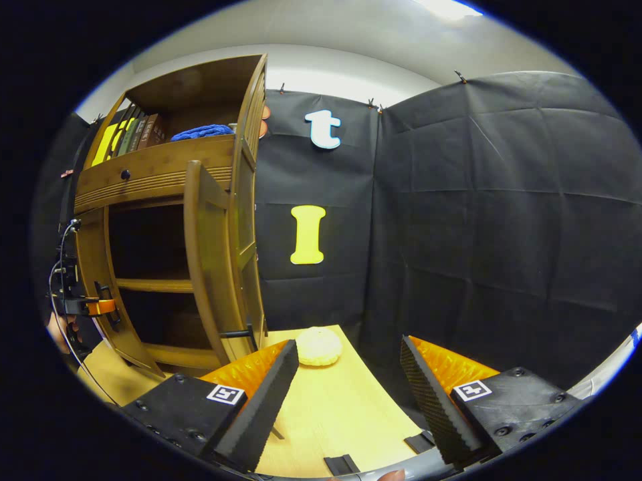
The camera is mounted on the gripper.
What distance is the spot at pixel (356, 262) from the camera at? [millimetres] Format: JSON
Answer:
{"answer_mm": 1206}
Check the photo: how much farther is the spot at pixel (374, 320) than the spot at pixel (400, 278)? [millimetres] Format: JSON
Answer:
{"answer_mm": 173}
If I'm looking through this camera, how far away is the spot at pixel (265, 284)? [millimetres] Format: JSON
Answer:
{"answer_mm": 1038}
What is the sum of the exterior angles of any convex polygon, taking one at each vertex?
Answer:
The exterior angles of any convex polygon sum to 360 degrees.
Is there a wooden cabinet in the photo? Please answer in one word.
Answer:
Yes
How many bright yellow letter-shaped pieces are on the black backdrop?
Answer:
Only one
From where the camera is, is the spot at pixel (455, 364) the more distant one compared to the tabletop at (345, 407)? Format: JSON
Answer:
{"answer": false}
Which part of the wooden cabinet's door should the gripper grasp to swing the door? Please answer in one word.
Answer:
Handle
